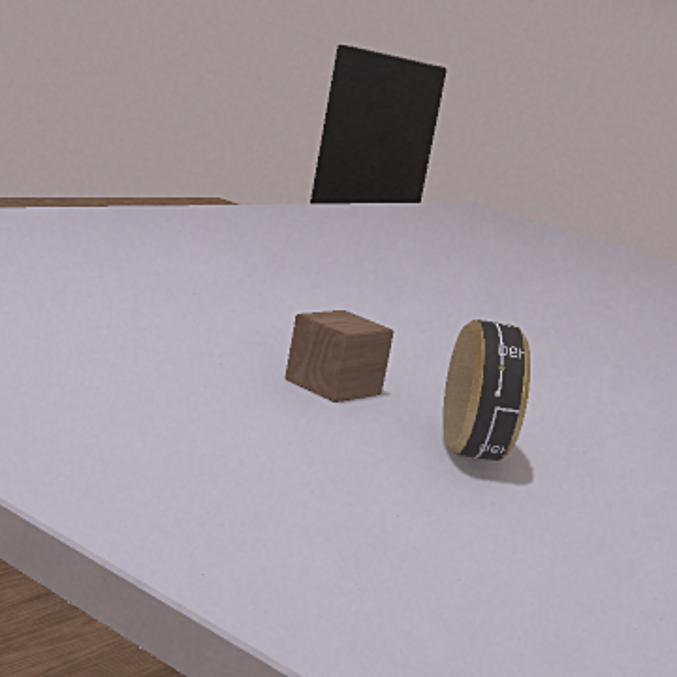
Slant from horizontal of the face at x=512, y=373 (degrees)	56
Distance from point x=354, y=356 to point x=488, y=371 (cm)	12.7
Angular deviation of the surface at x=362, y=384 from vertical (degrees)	0
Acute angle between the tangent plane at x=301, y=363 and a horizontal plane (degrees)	90
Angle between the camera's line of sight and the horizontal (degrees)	15
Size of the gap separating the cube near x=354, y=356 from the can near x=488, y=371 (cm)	6.1
